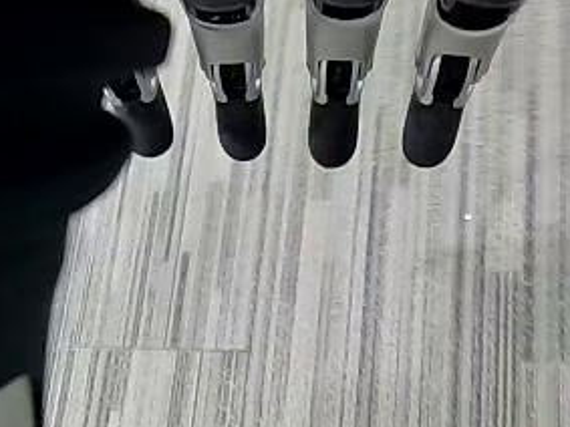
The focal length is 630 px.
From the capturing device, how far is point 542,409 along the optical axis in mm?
544

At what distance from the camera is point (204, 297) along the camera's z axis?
2.528 ft

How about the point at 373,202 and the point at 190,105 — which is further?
the point at 190,105

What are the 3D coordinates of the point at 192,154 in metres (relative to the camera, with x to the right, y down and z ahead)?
(-0.122, -0.077, 0.858)

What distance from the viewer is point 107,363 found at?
0.81 metres

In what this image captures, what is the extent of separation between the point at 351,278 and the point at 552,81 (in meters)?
0.27

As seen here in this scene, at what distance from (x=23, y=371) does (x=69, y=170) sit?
0.02 metres

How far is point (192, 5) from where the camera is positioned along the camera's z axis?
0.14 m

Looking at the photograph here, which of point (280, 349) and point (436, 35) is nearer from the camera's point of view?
point (436, 35)

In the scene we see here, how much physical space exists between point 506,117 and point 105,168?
63.3cm

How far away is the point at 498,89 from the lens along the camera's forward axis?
2.194 ft

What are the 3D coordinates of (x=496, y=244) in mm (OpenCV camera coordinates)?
(202, 30, 613)

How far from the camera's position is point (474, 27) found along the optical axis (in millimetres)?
138

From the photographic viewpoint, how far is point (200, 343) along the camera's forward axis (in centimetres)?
75.0

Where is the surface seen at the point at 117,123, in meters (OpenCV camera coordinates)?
(-0.019, -0.010, 0.075)

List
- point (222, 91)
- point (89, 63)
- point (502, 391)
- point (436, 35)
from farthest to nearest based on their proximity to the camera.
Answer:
point (502, 391) > point (222, 91) > point (436, 35) > point (89, 63)

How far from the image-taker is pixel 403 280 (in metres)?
0.65

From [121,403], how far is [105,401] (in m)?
0.03

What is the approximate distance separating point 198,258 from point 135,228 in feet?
0.41

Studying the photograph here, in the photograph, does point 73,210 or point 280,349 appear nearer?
point 73,210

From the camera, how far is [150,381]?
30.33 inches

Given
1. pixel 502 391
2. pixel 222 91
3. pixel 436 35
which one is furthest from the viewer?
pixel 502 391

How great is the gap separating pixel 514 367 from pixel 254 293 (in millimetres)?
300
